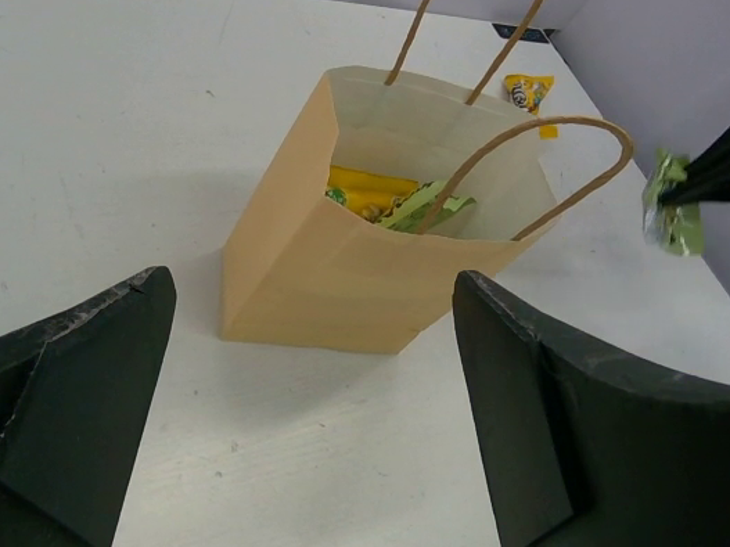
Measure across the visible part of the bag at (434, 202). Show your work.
True span ≈ 14.5 cm
Opposite edges: (326, 72), (493, 273)
Apparent span = √((493 - 326)² + (273 - 72)²) = 261 px
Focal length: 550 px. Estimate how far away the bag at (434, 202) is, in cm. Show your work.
Depth = focal length · true span / apparent span = 550 · 14.5 / 261 = 30.6 cm
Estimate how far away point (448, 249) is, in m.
0.273
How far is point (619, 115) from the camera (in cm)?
83.8
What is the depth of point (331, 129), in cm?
26.6
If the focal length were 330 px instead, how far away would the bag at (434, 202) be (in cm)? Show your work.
Depth = focal length · true span / apparent span = 330 · 14.5 / 261 = 18.3 cm
